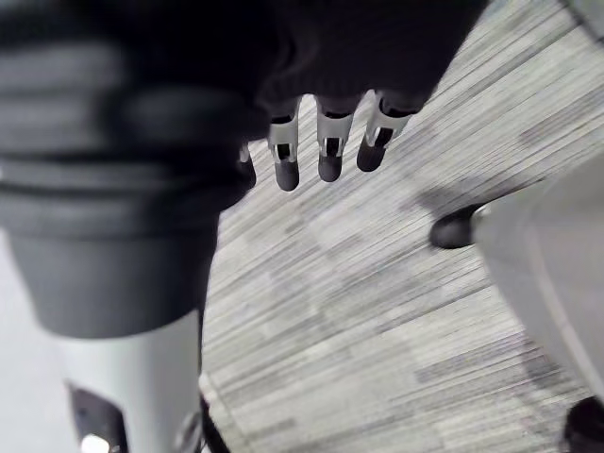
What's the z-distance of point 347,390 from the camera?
66.9 cm

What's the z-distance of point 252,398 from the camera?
77.2 cm

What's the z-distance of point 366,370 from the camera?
64.8 cm

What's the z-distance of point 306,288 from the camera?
67.8 cm

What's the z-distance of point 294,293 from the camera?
69.0 cm

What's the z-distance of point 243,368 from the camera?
77.1 cm

